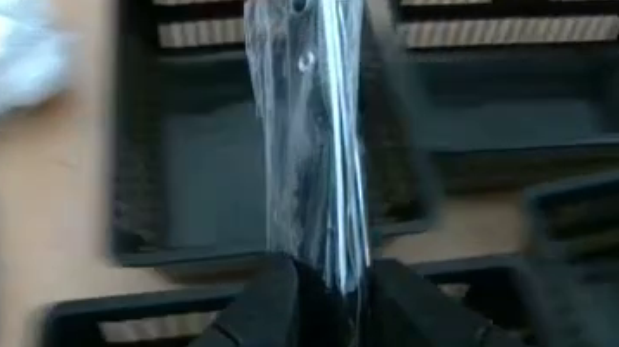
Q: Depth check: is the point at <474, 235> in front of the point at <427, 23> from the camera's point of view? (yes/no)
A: yes
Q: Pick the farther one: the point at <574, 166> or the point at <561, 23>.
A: point at <561, 23>
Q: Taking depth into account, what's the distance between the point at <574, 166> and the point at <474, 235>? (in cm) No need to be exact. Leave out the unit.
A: 5
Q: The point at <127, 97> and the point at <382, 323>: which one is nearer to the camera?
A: point at <382, 323>
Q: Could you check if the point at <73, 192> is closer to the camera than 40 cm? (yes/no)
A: yes
